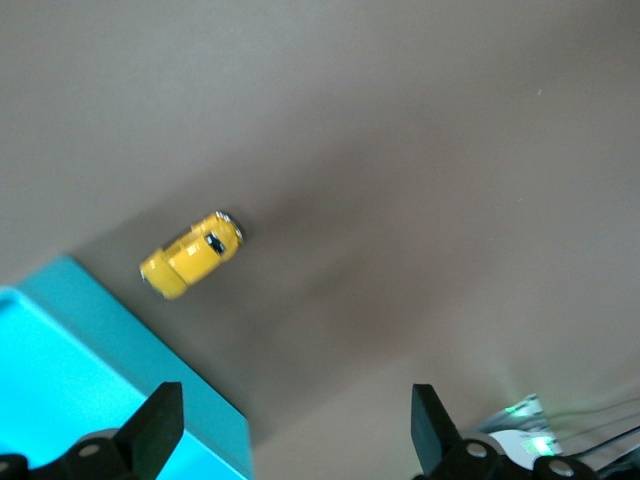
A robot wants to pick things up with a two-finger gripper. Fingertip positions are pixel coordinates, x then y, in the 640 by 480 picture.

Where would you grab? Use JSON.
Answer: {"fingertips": [[172, 230], [211, 272]]}

